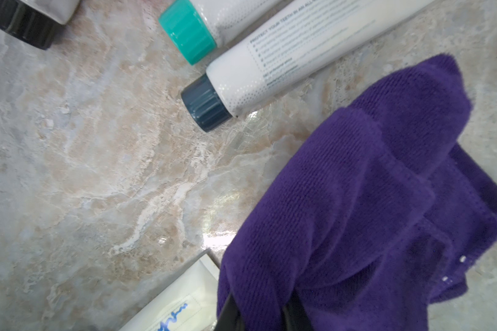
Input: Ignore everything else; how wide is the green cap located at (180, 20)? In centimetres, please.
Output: 1.9cm
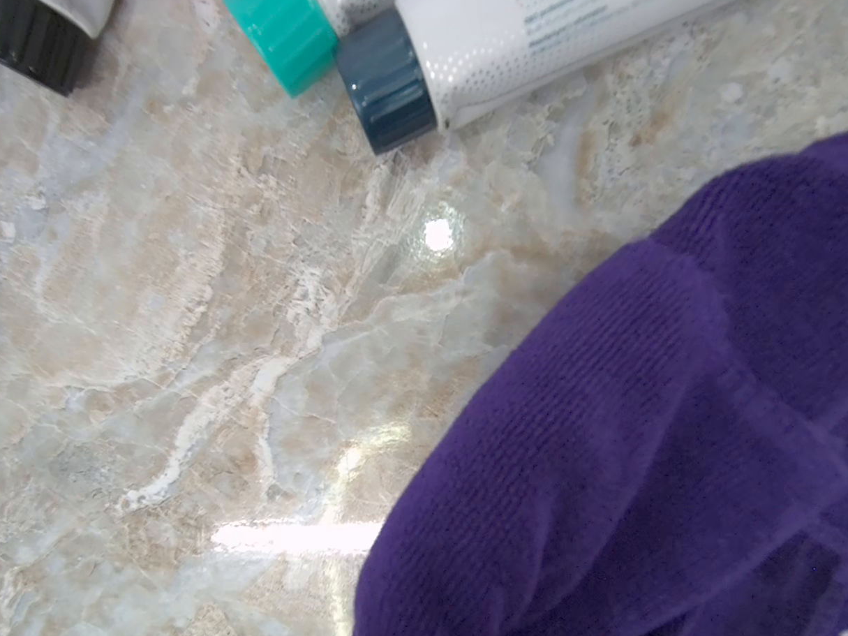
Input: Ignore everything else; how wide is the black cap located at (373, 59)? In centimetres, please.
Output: 1.9cm
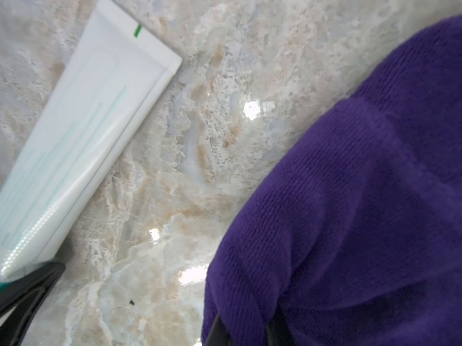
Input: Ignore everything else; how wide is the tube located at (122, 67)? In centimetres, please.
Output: 5.2cm
